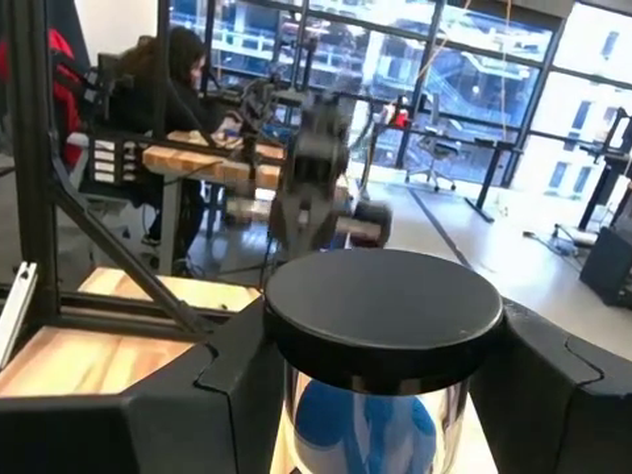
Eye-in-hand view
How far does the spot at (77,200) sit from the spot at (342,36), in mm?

4139 millimeters

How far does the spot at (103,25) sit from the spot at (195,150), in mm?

2238 millimeters

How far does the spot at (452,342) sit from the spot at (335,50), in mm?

4588 millimeters

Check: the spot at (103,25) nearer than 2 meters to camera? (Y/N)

N

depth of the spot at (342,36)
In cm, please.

419.5 centimeters

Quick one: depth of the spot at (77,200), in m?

0.590 meters

